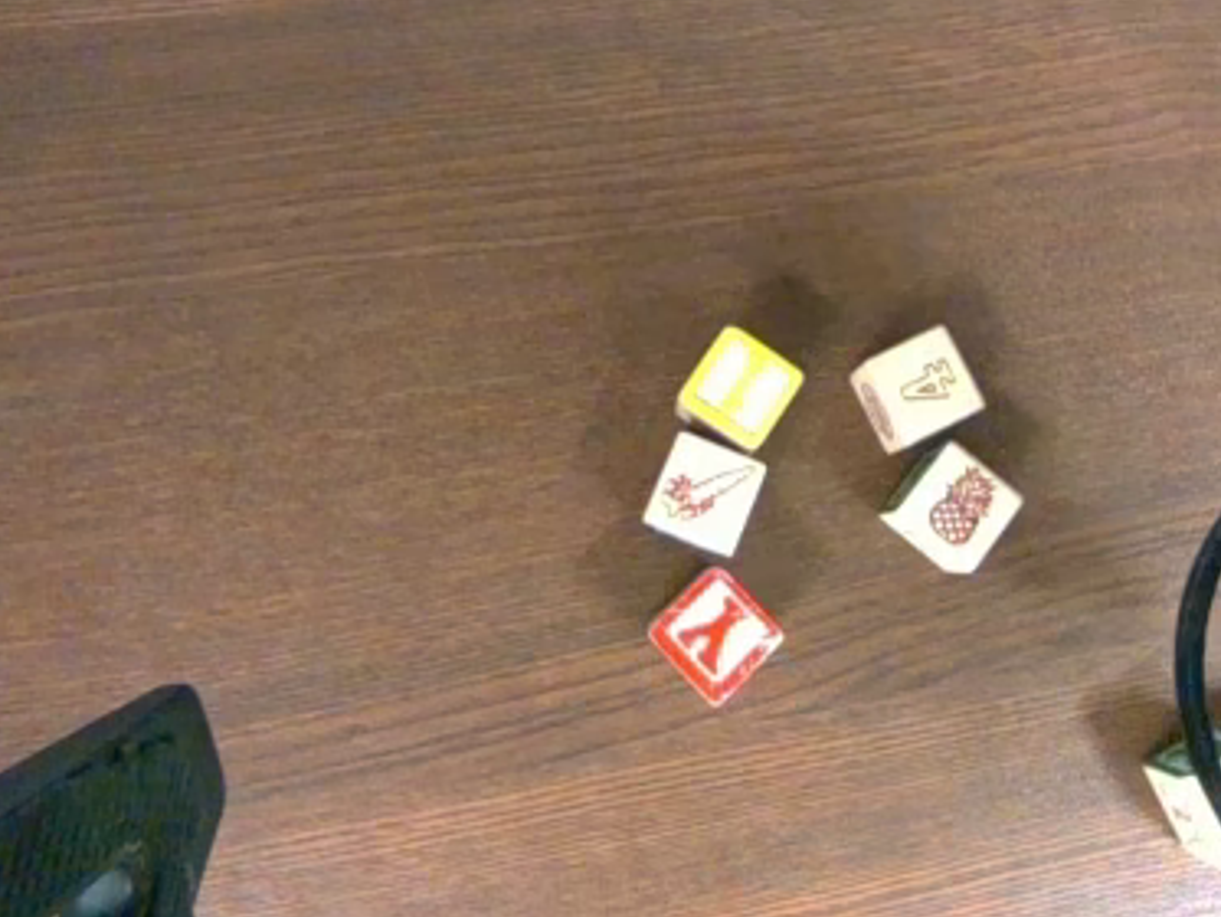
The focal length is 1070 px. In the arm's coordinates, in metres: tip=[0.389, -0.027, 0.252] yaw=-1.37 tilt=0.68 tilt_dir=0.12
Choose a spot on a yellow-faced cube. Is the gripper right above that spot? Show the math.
Yellow-faced cube: pixel (738, 391)
Going straight down, the gripper lands at: (686, 642)
Offset right in the picture ≈ 0.015 m
Offset up in the picture ≈ 0.078 m
Picture right, in the arm's axes = (cos(yaw), sin(yaw)) = (cos(-1.37), sin(-1.37)) = (0.199, -0.980)
Picture up, in the arm's axes = (-sin(yaw), cos(yaw)) = (0.980, 0.199)
Move = offset right × picture right + offset up × picture up = 0.015 × (0.199, -0.980) + 0.078 × (0.980, 0.199) = (0.079, 0.001) m
Target = tip + move = (0.389, -0.027) + (0.079, 0.001) = (0.468, -0.026) m
Length of the move = √(0.079² + 0.001²) = 0.079 m
Lined up (within 0.02 m)? 0.079 ≥ 0.02, so no
